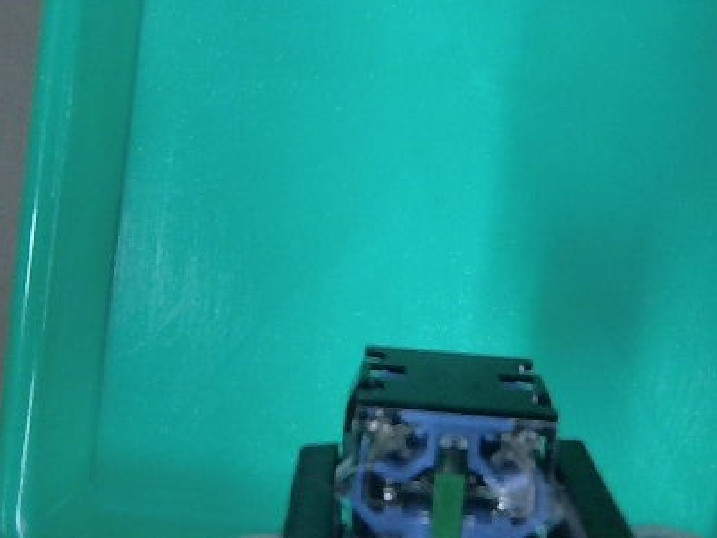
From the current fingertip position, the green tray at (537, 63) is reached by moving 0.04 meters right, 0.09 meters up and 0.11 meters forward.
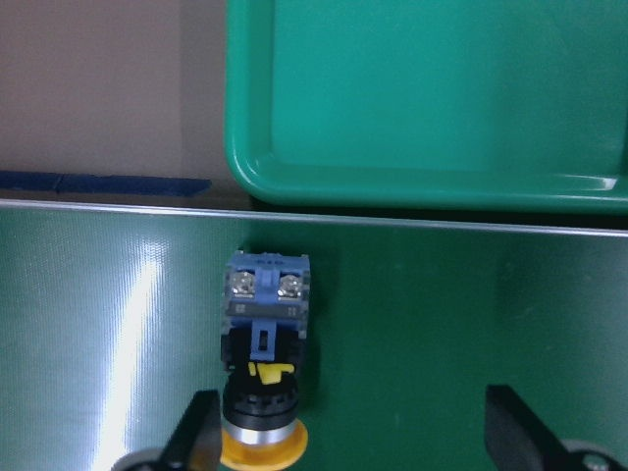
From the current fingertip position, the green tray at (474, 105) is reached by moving 0.07 meters right, 0.12 meters up and 0.10 meters forward.
